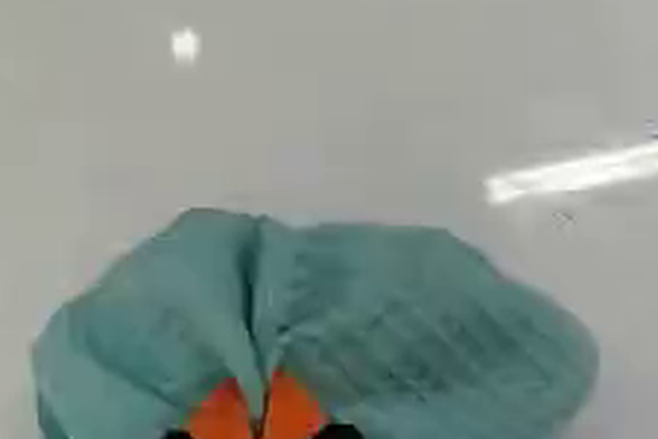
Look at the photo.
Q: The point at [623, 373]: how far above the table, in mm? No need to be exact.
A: 0 millimetres
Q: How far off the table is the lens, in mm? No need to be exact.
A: 263 millimetres
